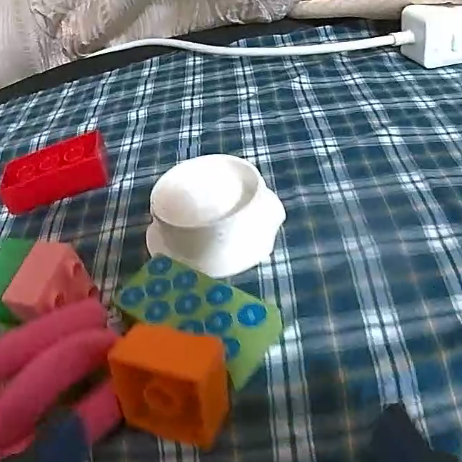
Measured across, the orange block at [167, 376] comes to 1.5 inches.
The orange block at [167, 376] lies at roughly 4.9 inches from the camera.
